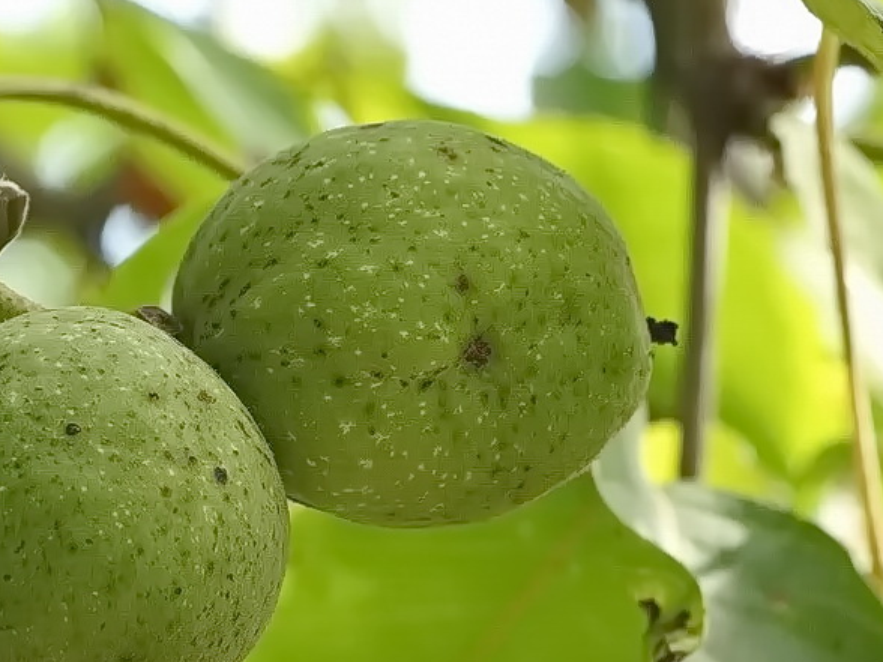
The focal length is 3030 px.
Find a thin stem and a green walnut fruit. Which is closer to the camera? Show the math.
Thin stem: pixel (837, 213), depth ≈ 37.8 cm
Green walnut fruit: pixel (419, 321), depth ≈ 30.0 cm
Compare the depths: 30.0 < 37.8
Answer: green walnut fruit
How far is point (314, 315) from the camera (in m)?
0.300
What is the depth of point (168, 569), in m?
0.277
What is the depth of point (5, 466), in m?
0.279
